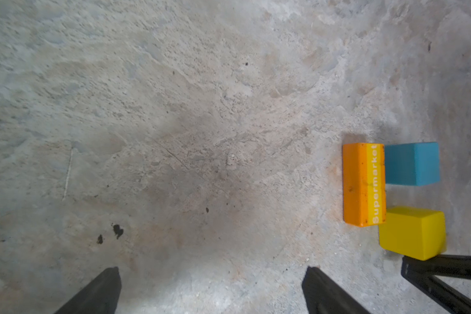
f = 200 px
Compute the displacement from the fingertips to the light-blue block at (411,160) in the end-effector frame.
(A) left by 0.149 m / down by 0.021 m / forward by 0.072 m (B) right by 0.149 m / down by 0.021 m / forward by 0.072 m (C) left by 0.149 m / up by 0.021 m / forward by 0.072 m (D) right by 0.149 m / up by 0.021 m / forward by 0.072 m

D

Determine how far the end effector tips are from the yellow block at (413,236).
(A) 0.166 m (B) 0.110 m

A

